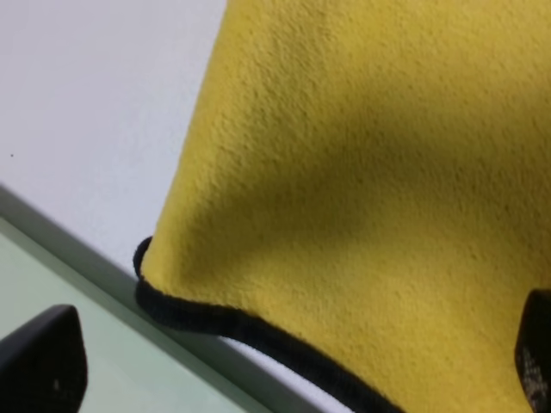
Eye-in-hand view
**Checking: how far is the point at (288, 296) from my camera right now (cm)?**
15.8

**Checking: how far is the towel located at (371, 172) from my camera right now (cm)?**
14.6

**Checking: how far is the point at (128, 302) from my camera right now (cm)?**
21.4

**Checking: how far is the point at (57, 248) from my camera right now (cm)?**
22.5

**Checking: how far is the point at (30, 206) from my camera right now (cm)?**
22.5

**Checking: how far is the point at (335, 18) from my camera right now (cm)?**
13.7

